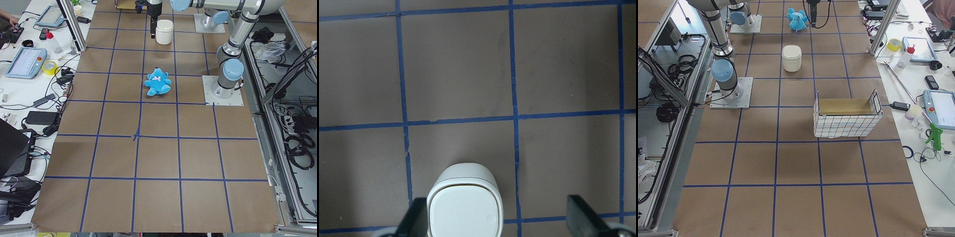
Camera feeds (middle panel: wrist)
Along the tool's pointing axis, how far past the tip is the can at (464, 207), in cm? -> The along-axis distance from the fingertips to the can at (464, 207) works out to 21.4 cm.
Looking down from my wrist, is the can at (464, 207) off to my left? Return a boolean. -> true
